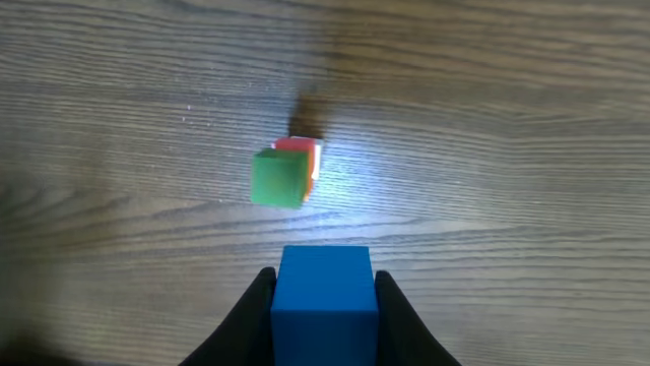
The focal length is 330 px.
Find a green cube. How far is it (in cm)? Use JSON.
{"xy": [278, 186], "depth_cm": 18.3}
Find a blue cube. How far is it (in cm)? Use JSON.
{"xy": [323, 309], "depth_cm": 8.4}
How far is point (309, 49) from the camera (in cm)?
24.9
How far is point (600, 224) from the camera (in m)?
0.268
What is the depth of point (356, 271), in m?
0.097
